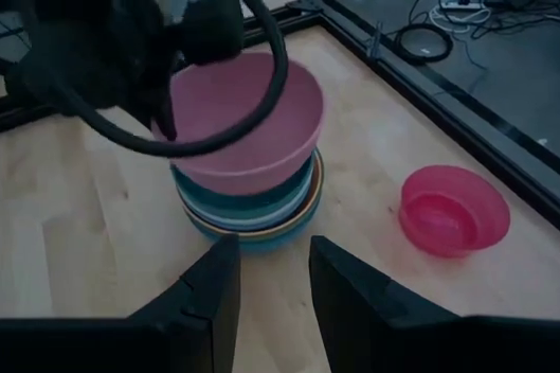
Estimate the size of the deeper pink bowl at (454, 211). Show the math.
Real span ≈ 11.5 cm
Edges: (454, 166), (454, 256)
Span in the image = 256 - 166 = 90 px
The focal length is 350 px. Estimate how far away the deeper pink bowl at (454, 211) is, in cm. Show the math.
Distance = focal length · real span / span in the image = 350 · 11.5 / 90 = 44.7 cm
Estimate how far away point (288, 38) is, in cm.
69.8
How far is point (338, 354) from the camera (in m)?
0.08
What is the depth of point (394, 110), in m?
0.56
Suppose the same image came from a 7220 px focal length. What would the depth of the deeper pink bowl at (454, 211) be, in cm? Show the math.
Distance = focal length · real span / span in the image = 7220 · 11.5 / 90 = 922.6 cm
